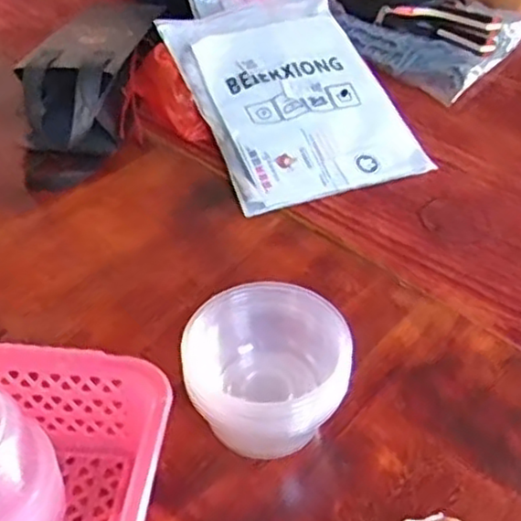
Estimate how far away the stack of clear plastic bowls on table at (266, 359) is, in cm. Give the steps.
Opposite edges: (266, 281), (266, 459)
True span: about 13.1 cm
Span in pixels = 459 - 281 = 178 px
Focal length: about 710 px
Depth = focal length * true span / span in pixels = 710 * 13.1 / 178 = 52.3 cm
